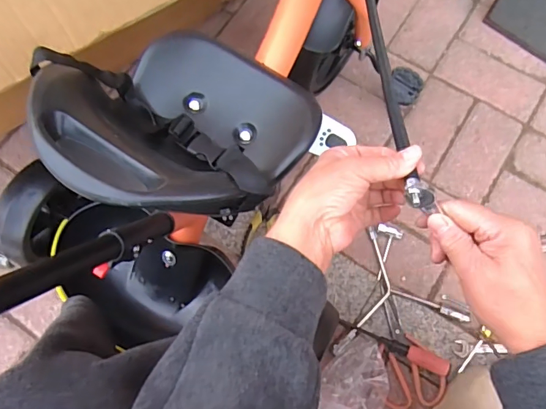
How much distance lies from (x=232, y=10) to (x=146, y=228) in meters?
0.576

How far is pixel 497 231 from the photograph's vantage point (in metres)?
0.304

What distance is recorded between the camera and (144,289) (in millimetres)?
639

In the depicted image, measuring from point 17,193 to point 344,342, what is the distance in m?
0.527

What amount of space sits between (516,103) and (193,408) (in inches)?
31.86

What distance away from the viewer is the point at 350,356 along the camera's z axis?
2.292ft

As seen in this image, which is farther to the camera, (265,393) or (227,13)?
(227,13)

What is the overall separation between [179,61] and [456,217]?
0.339 meters

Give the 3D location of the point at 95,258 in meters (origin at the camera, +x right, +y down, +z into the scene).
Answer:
(-0.158, 0.048, 0.395)

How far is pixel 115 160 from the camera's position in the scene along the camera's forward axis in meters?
0.350

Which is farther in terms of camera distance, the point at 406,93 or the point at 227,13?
the point at 227,13

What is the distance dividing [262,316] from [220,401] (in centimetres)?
5.6

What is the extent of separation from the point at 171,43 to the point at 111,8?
0.072 m

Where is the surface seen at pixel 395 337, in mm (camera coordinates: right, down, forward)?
(196, 212, 708)

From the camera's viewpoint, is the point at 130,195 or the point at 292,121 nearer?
the point at 130,195

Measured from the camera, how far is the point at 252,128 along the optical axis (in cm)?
49.6

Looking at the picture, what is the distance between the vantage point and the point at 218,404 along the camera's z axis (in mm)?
265

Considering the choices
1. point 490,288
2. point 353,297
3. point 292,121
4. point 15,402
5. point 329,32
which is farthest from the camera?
point 353,297

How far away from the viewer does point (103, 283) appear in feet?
1.996

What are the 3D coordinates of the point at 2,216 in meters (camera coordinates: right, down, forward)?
(-0.366, 0.016, 0.601)

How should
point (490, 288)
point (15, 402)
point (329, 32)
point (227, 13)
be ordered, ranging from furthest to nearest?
point (227, 13)
point (329, 32)
point (490, 288)
point (15, 402)

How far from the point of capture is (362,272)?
0.757 meters

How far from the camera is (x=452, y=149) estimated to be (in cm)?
80.7
